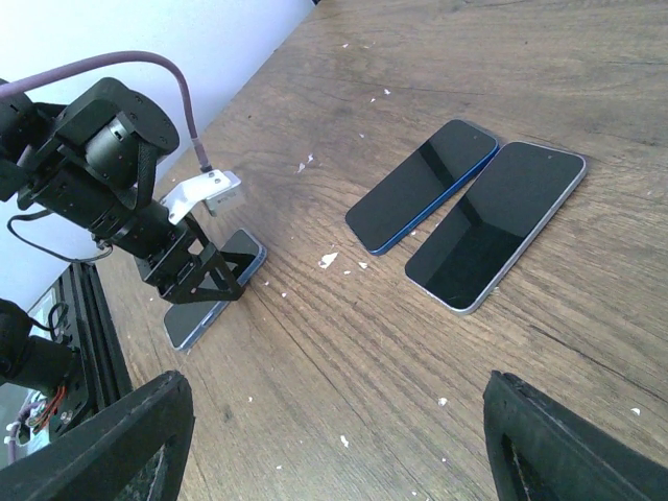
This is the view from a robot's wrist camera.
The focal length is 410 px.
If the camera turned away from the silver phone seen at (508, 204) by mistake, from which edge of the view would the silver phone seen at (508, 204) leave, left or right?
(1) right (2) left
(1) right
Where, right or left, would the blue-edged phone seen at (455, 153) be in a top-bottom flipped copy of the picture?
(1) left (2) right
(2) right
